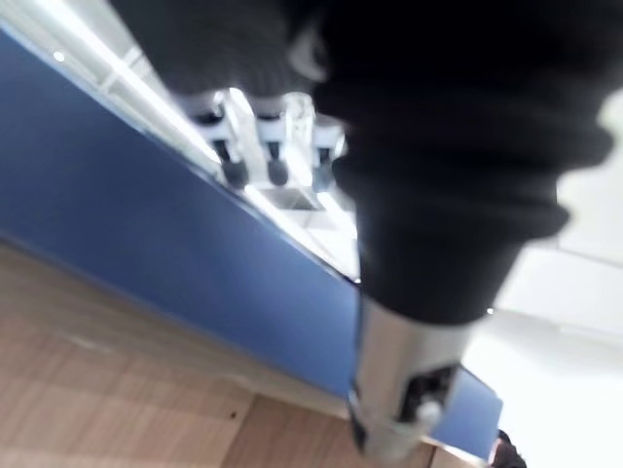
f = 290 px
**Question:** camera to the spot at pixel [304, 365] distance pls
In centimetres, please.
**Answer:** approximately 10 centimetres

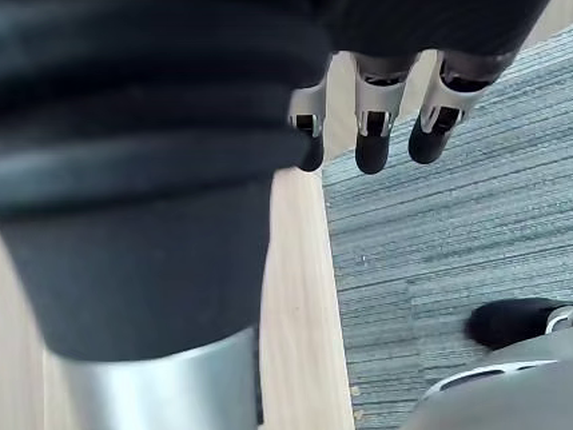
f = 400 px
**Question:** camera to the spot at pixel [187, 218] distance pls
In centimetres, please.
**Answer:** approximately 6 centimetres

